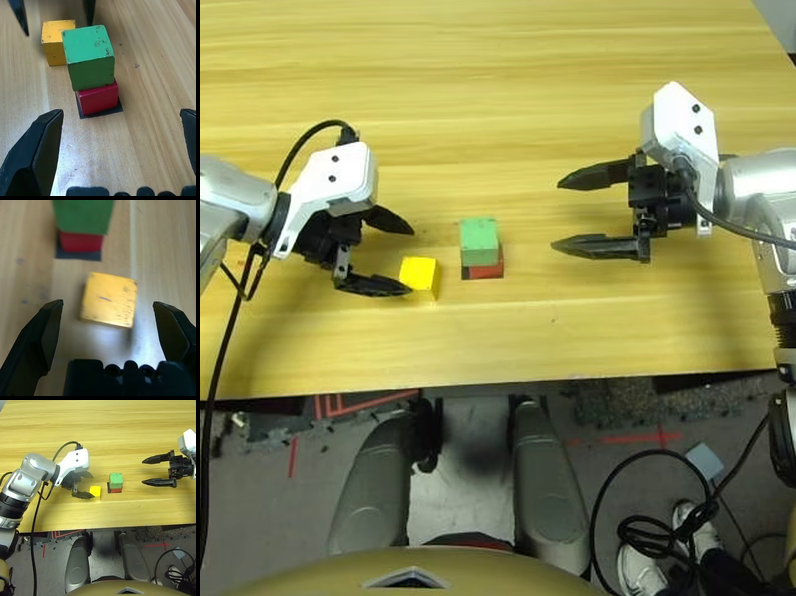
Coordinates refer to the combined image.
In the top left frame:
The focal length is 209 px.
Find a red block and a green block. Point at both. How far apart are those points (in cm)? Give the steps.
Red block: pixel (98, 97), depth: about 20.5 cm
Green block: pixel (88, 56), depth: about 16.7 cm
Difference in the image plane: about 3.2 cm
Depth difference = 20.5 - 16.7 = 3.8 cm
Straight-line distance = sqrt(difference in the image plane^2 + depth difference^2) = sqrt(3.2^2 + 3.8^2) = 5.0 cm
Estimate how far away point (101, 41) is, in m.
0.175
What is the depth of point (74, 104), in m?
0.235
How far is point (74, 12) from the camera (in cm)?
31.5
